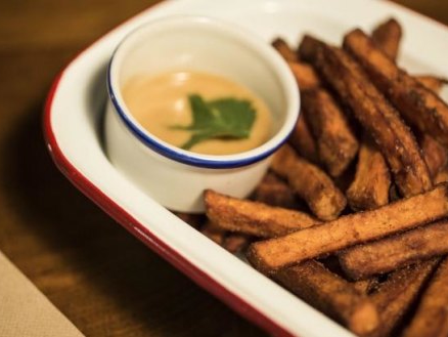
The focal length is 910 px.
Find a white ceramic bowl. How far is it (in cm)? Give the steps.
Position in the image: (198, 55)
Edge pixels: (155, 199), (231, 25)
Apparent span = sqrt((231 - 155)^2 + (199 - 25)^2) = 190 px
Actual span ≈ 6.8 cm
Distance = focal length * actual span / apparent span = 910 * 6.8 / 190 = 32.6 cm
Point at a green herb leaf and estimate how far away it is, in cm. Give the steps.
Position in the image: (218, 120)
Edge pixels: (171, 127), (255, 114)
Apparent span = sqrt((255 - 171)^2 + (127 - 114)^2) = 85 px
Actual span ≈ 3.1 cm
Distance = focal length * actual span / apparent span = 910 * 3.1 / 85 = 33.2 cm
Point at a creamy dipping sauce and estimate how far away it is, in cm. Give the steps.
Position in the image: (176, 109)
Edge pixels: (122, 92), (270, 127)
Apparent span = sqrt((270 - 122)^2 + (127 - 92)^2) = 152 px
Actual span ≈ 5.7 cm
Distance = focal length * actual span / apparent span = 910 * 5.7 / 152 = 34.1 cm
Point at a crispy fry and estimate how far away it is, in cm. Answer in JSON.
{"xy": [350, 229], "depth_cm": 29.0}
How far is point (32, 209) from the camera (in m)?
0.34
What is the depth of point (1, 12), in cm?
41.4
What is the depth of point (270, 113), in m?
0.35
